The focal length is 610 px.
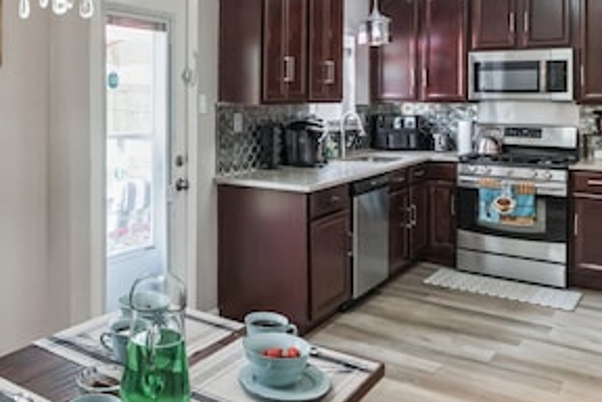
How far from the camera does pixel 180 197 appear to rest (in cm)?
341

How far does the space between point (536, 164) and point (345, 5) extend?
1.90 metres

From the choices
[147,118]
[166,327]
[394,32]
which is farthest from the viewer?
[394,32]

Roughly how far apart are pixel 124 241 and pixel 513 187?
312cm

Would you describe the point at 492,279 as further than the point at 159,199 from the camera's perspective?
Yes

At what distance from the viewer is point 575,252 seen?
5006 mm

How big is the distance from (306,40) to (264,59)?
1.86 feet

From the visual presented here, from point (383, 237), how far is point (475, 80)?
5.54 ft

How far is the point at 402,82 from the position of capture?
5.64 metres

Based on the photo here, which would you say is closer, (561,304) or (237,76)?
(237,76)

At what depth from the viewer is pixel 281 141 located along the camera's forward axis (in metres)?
4.40

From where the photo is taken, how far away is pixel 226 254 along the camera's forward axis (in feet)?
12.5

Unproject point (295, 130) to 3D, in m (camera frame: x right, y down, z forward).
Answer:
(-0.05, -0.50, 4.35)

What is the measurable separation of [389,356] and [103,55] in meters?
2.22

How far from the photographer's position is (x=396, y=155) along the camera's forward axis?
5.43 meters

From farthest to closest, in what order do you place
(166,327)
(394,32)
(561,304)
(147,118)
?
1. (394,32)
2. (561,304)
3. (147,118)
4. (166,327)

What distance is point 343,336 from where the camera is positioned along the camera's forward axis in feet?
12.6

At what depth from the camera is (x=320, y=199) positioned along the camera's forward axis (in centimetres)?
371

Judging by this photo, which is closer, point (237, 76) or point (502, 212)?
point (237, 76)

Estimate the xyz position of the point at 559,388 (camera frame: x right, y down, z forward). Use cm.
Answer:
(118, 85, 344)

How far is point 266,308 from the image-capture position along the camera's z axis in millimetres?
3767

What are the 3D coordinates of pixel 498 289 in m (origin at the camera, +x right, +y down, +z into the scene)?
(1.34, 0.59, 4.92)

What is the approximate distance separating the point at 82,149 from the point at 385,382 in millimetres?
1881
